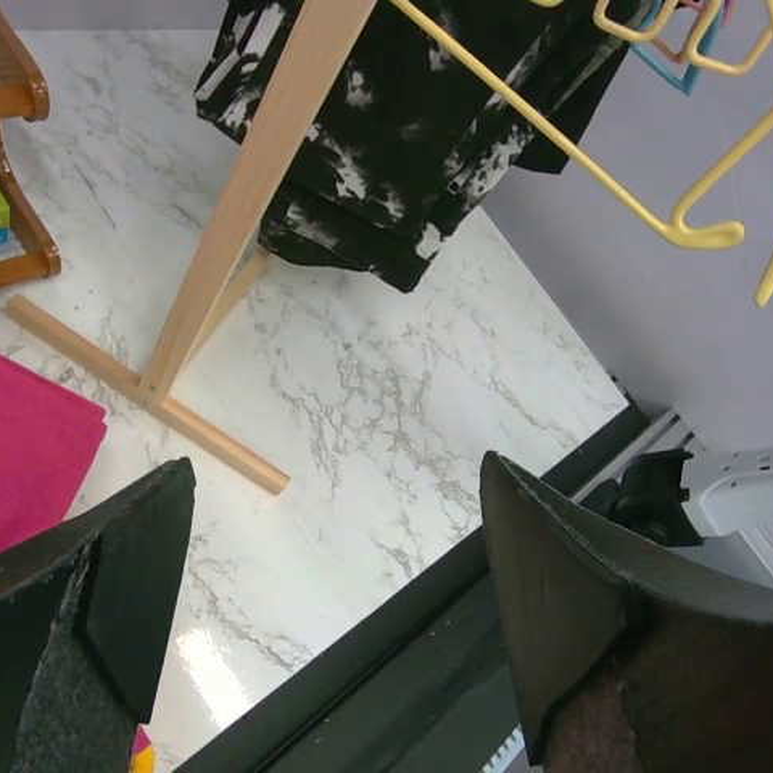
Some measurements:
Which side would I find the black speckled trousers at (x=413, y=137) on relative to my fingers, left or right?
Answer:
right
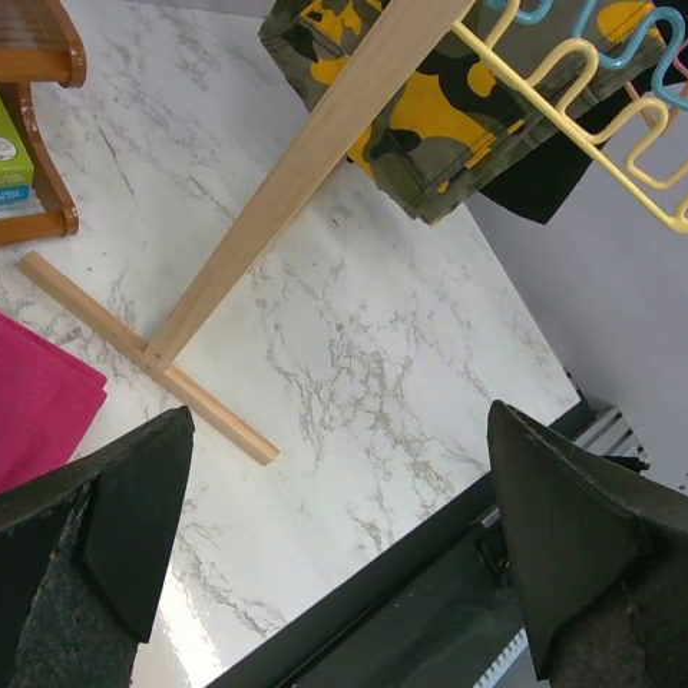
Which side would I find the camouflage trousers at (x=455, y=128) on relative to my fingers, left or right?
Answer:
right
